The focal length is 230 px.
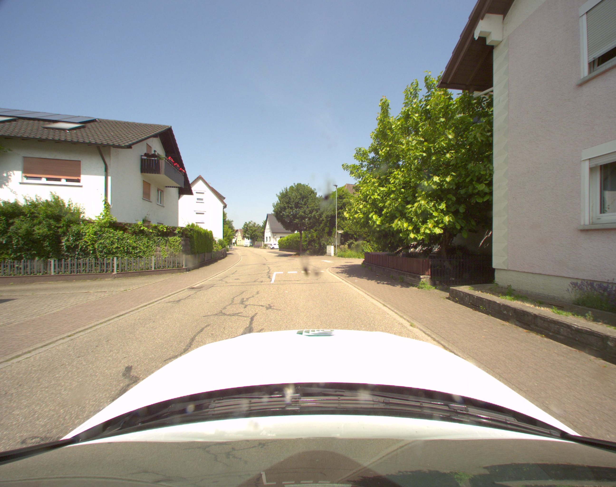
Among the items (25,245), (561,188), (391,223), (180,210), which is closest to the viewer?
(561,188)

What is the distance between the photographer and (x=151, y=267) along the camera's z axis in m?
11.5

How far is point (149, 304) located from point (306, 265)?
10.3 meters

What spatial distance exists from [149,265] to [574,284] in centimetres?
1474

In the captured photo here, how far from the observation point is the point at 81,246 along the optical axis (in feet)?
32.6

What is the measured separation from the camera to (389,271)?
9.81 meters

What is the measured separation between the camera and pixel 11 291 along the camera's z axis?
783 cm

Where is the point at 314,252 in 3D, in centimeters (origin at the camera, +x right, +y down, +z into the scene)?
(26, 141, 3157)

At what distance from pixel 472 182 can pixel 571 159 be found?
2694 millimetres

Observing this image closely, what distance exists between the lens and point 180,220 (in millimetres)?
27786

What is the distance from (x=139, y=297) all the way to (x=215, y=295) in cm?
212

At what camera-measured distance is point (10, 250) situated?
31.0 ft

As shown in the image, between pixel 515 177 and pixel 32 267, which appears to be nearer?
pixel 515 177

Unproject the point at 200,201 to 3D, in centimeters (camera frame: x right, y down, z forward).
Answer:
(-1383, -503, 2857)

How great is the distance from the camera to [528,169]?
16.9ft

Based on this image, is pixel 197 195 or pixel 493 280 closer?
pixel 493 280

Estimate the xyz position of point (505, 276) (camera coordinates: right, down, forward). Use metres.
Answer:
(4.80, 0.85, 5.71)

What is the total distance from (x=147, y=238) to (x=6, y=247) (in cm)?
474

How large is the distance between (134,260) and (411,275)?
40.0 ft

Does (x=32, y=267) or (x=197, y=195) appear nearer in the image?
(x=32, y=267)

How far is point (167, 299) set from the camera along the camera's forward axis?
6715 mm

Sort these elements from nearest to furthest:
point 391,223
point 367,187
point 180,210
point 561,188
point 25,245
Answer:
point 561,188
point 391,223
point 367,187
point 25,245
point 180,210

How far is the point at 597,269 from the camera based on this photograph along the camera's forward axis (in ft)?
13.2
